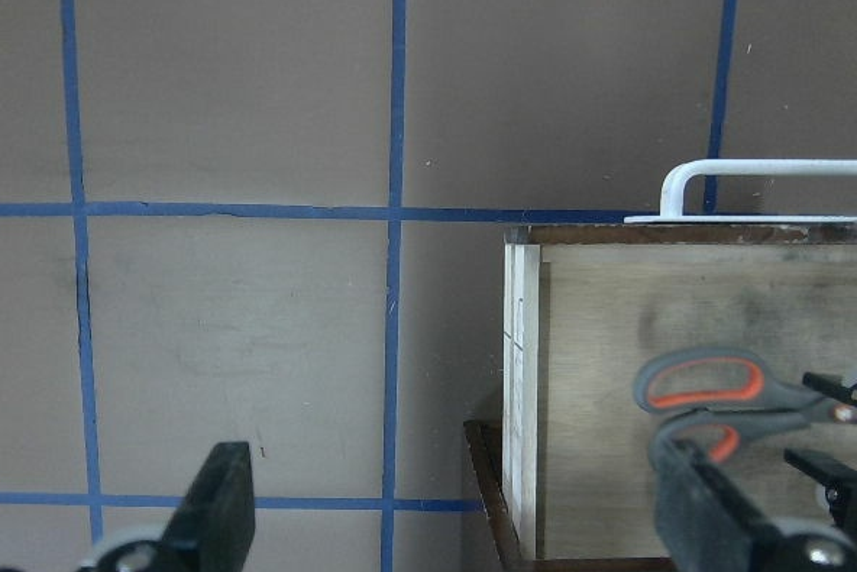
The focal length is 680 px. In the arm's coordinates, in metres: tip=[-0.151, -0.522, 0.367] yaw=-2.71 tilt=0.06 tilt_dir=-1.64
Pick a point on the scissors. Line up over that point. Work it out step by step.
Scissors: pixel (759, 407)
Going straight down, the gripper lands at: (417, 262)
Error right in the image ≈ 0.203 m
Error up in the image ≈ -0.077 m
Image right, in the arm's axes = (cos(yaw), sin(yaw)) = (cos(-2.71), sin(-2.71)) = (-0.908, -0.418)
Image up, in the arm's axes = (-sin(yaw), cos(yaw)) = (0.418, -0.908)
Move = error right * image right + error up * image up = 0.203 * (-0.908, -0.418) + (-0.077) * (0.418, -0.908) = (-0.217, -0.015) m
Goal = tip + move = (-0.151, -0.522) + (-0.217, -0.015) = (-0.368, -0.537) m
Distance to move = sqrt((-0.217)^2 + (-0.015)^2) = 0.218 m
Lined up before the move (within 0.02 m)? 0.218 >= 0.02, so no
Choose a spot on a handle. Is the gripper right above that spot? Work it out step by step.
Handle: pixel (701, 168)
Going straight down, the gripper lands at: (417, 262)
Error right in the image ≈ 0.148 m
Error up in the image ≈ 0.066 m
Image right, in the arm's axes = (cos(yaw), sin(yaw)) = (cos(-2.71), sin(-2.71)) = (-0.908, -0.418)
Image up, in the arm's axes = (-sin(yaw), cos(yaw)) = (0.418, -0.908)
Move = error right * image right + error up * image up = 0.148 * (-0.908, -0.418) + 0.066 * (0.418, -0.908) = (-0.107, -0.122) m
Goal = tip + move = (-0.151, -0.522) + (-0.107, -0.122) = (-0.258, -0.644) m
Distance to move = sqrt((-0.107)^2 + (-0.122)^2) = 0.162 m
Lined up (within 0.02 m)? 0.162 >= 0.02, so no
